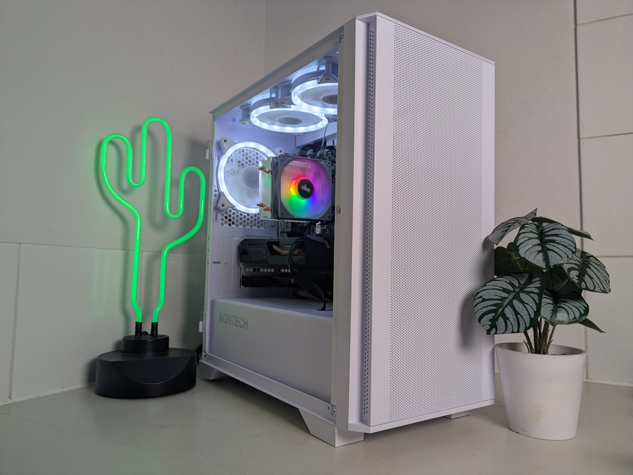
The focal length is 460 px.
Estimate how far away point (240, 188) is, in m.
0.77
